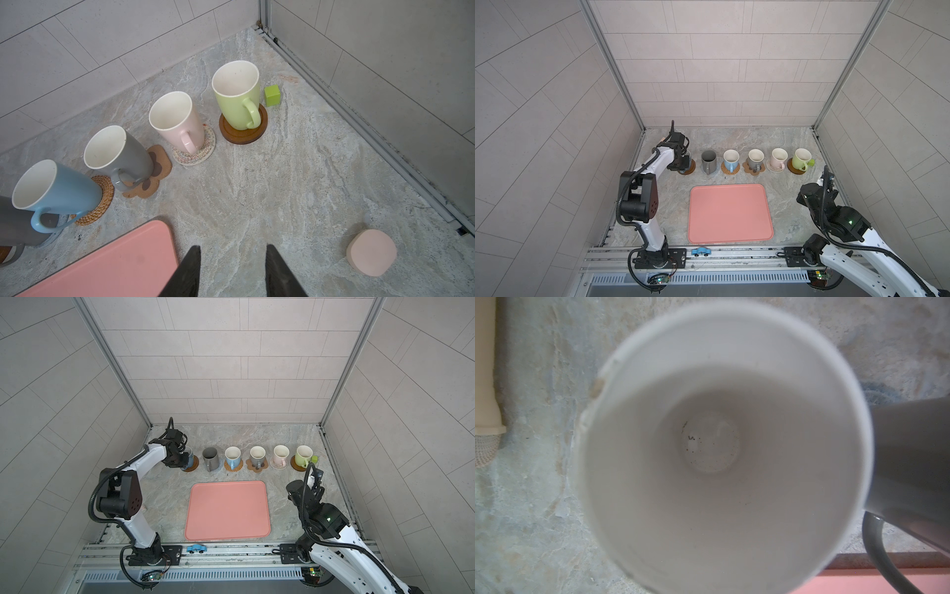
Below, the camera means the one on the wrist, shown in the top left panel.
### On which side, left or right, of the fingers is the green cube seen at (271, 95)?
right

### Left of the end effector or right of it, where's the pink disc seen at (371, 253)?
right

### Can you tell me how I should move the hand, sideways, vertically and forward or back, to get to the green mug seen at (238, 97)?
right by 1.0 cm, up by 4.9 cm, forward by 22.1 cm

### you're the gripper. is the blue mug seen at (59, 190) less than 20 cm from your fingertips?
no

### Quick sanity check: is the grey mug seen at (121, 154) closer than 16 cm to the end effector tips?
no

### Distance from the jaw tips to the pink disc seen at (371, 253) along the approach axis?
about 8.3 cm

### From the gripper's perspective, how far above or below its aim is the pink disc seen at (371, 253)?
down by 11.6 cm

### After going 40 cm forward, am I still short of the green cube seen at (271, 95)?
no

